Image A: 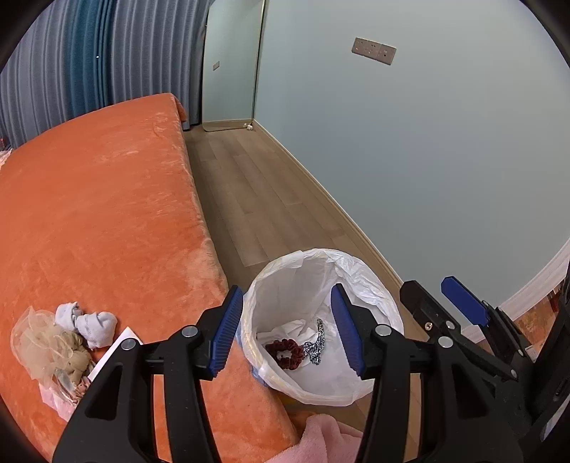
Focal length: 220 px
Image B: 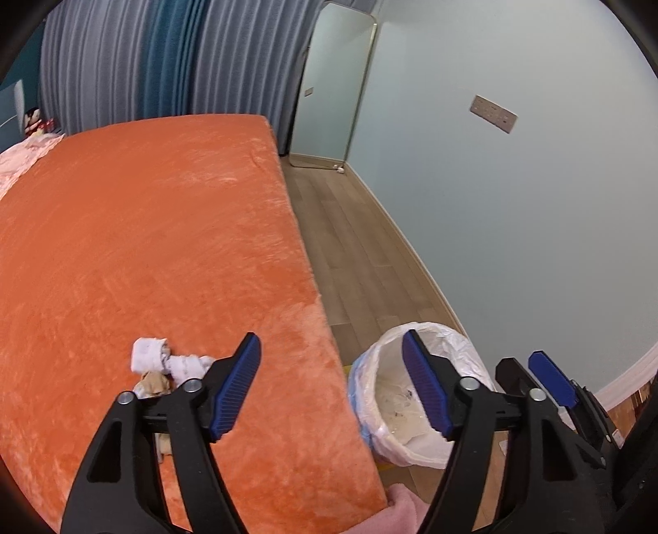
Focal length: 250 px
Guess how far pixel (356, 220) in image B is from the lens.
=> The scene depth at pixel (356, 220) in image B is 1.565 m.
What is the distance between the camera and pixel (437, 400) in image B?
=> Judging by eye, pixel (437, 400) in image B is 0.072 m from the camera.
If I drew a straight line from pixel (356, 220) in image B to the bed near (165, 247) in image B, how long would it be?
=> Going straight from pixel (356, 220) in image B to the bed near (165, 247) in image B covers 1.262 m.
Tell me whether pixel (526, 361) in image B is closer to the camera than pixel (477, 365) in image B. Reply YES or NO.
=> NO
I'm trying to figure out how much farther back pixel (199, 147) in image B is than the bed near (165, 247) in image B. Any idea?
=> From the camera, pixel (199, 147) in image B is more distant than the bed near (165, 247) in image B by 0.341 m.
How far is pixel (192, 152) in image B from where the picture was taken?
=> Pixel (192, 152) in image B is at a depth of 0.739 m.
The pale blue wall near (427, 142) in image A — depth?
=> In camera coordinates, the pale blue wall near (427, 142) in image A has a depth of 0.666 m.
